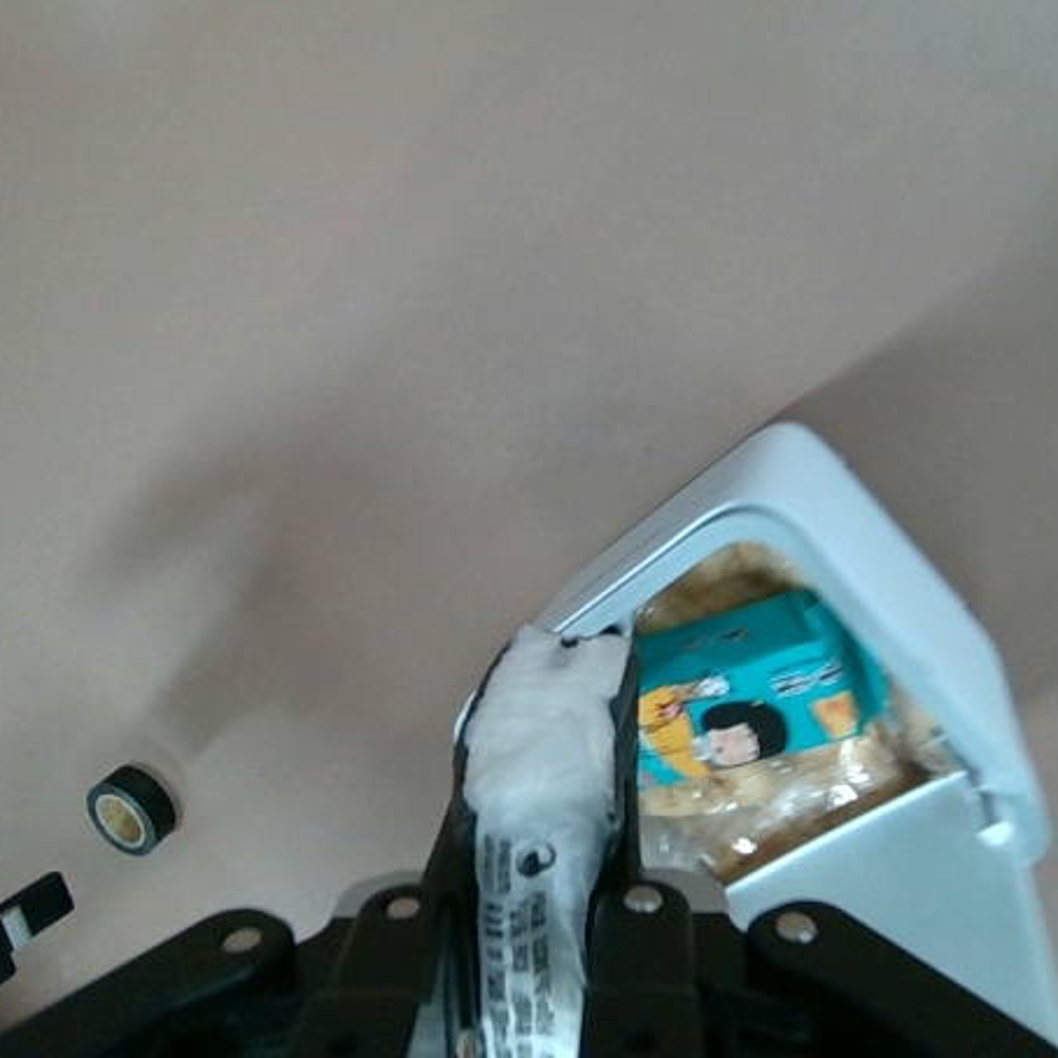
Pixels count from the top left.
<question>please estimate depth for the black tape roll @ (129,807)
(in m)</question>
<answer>0.547 m.</answer>
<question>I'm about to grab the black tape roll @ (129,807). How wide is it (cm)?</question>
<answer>5.1 cm.</answer>
